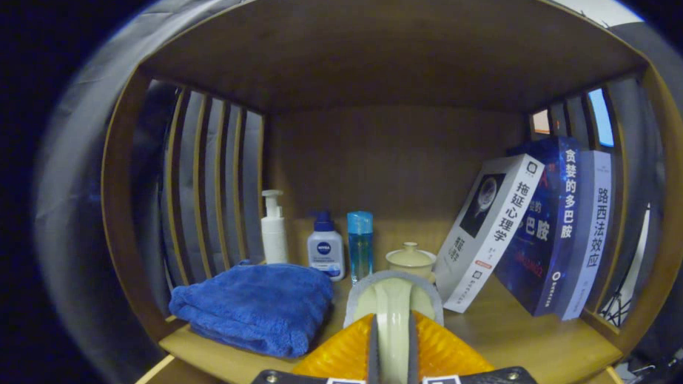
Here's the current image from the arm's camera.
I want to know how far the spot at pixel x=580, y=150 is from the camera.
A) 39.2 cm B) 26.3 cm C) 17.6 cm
C)
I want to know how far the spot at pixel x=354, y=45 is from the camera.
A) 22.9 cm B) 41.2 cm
A)
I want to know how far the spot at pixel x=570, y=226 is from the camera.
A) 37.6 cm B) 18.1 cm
B)
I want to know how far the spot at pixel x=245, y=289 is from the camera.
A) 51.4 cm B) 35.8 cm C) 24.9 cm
C)
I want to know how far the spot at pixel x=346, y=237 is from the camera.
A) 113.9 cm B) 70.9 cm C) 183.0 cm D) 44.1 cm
D)
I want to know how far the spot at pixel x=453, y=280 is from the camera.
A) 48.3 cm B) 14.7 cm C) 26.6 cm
C)
